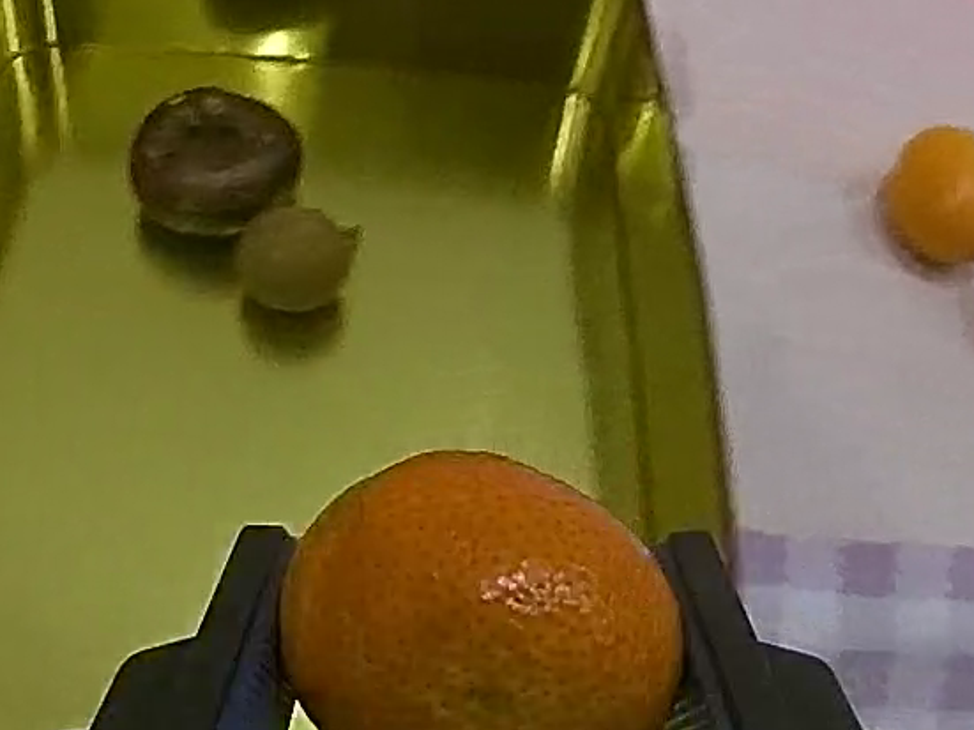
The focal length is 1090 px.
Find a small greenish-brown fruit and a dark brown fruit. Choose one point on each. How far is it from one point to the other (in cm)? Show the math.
Small greenish-brown fruit: at (294, 253), depth: about 24.4 cm
Dark brown fruit: at (216, 158), depth: about 25.4 cm
Gap across the image: about 3.1 cm
Depth gap = 25.4 - 24.4 = 1.0 cm
Distance = sqrt(gap across the image^2 + depth gap^2) = sqrt(3.1^2 + 1.0^2) = 3.3 cm
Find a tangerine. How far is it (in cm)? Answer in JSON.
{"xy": [481, 637], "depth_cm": 9.1}
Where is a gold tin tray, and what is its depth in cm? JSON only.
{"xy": [29, 414], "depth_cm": 23.1}
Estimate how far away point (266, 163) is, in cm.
25.7
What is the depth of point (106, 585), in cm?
21.1
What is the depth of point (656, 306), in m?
0.242
